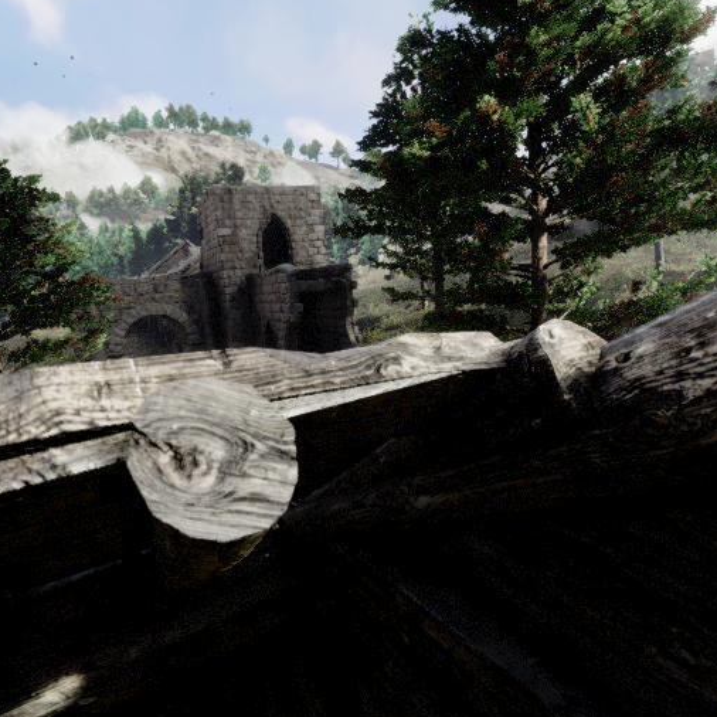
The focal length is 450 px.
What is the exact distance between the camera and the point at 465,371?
1134 millimetres

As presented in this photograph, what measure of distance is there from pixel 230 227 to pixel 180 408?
2372 centimetres

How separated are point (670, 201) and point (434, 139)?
3015 millimetres

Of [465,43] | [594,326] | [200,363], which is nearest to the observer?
[200,363]

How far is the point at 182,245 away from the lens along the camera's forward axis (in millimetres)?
44349

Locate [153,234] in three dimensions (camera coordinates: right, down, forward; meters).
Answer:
(-27.92, -16.77, 59.23)

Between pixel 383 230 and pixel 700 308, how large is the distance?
16.4 meters

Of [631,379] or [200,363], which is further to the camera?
[631,379]

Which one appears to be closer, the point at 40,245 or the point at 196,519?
the point at 196,519

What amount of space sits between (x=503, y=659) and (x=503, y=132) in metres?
5.97

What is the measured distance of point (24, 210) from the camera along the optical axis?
10079mm

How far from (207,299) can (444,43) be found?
20170 millimetres

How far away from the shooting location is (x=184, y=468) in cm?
70

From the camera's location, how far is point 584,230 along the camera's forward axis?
41.2 meters

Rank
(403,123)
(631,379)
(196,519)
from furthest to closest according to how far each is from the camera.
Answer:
(403,123)
(631,379)
(196,519)

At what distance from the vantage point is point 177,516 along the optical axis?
66 centimetres

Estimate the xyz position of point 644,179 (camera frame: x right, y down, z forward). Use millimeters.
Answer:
(3432, -2174, 5737)

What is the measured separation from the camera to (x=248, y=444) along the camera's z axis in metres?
0.77

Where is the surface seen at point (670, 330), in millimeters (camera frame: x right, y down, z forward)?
(664, -59, 1025)

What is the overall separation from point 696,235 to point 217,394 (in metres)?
40.9

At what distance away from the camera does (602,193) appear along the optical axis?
6120 millimetres

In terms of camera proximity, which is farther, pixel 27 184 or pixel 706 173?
pixel 27 184

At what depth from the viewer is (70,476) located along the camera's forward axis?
71cm
